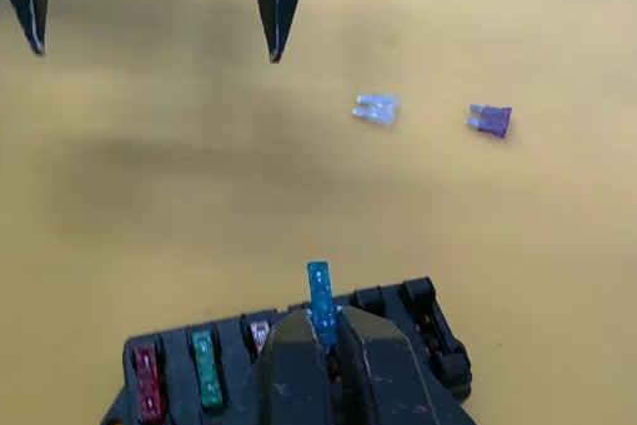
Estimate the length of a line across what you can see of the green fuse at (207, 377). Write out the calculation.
Physical size ≈ 2.2 cm
Edges: (200, 331), (213, 409)
Size in pixels = √((213 − 200)² + (409 − 331)²) = 79 px
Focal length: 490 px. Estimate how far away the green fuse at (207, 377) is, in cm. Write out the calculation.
Depth = focal length × physical size / size in pixels = 490 × 2.2 / 79 = 13.6 cm
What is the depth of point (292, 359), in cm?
7.2
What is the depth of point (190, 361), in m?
0.134
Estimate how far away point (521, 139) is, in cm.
21.7
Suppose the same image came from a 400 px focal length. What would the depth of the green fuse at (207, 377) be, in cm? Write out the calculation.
Depth = focal length × physical size / size in pixels = 400 × 2.2 / 79 = 11.1 cm
